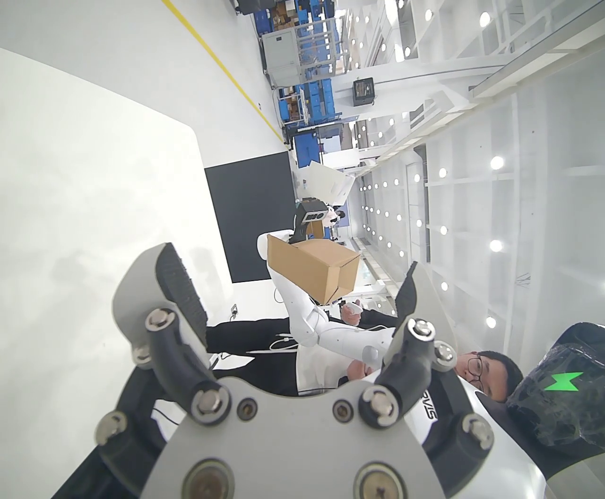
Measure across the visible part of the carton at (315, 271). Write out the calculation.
Actual size: about 17.5 cm
Endpoints: (271, 268), (357, 274)
Size in the image = sqrt((357 - 271)^2 + (274 - 268)^2) = 86 px
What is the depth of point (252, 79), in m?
3.898
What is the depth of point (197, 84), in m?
2.030
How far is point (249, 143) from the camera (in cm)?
339.7
